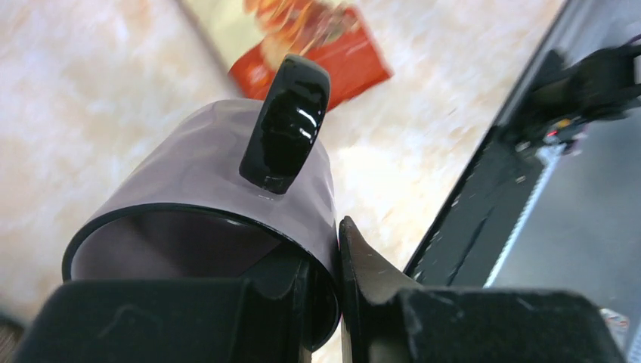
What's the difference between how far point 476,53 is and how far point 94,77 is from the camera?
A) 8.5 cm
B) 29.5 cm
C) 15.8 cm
C
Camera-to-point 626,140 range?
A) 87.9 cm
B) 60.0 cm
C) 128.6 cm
B
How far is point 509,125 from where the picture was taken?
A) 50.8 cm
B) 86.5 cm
A
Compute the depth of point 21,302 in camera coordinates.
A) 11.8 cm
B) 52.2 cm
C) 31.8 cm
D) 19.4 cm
C
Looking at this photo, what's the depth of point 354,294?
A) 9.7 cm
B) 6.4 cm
B
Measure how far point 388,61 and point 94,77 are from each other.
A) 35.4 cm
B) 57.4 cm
A
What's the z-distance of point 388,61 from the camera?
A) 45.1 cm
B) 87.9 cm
A
